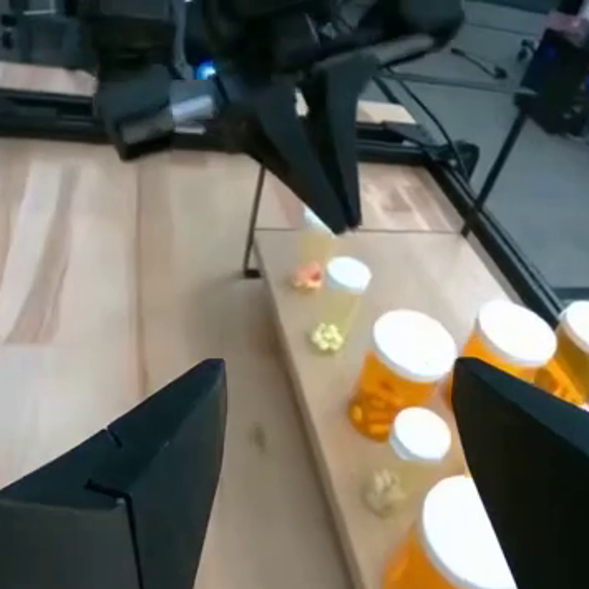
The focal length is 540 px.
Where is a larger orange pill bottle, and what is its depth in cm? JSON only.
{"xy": [410, 357], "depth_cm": 26.8}
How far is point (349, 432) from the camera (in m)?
0.310
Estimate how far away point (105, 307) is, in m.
0.403
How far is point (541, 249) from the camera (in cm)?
263.1
